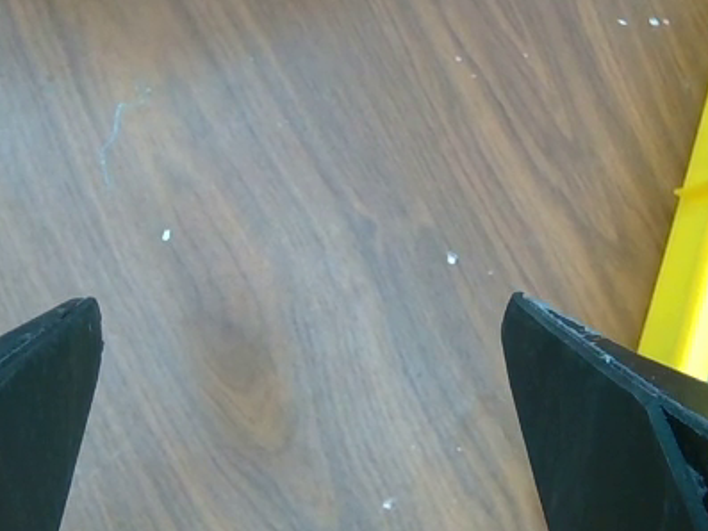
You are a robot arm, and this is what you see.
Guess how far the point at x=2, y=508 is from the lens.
I'd say 9.9 cm.

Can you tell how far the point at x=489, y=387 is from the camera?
Its depth is about 35.3 cm.

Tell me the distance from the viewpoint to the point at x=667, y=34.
It's 39.1 cm away.

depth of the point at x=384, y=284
Its depth is about 34.8 cm.

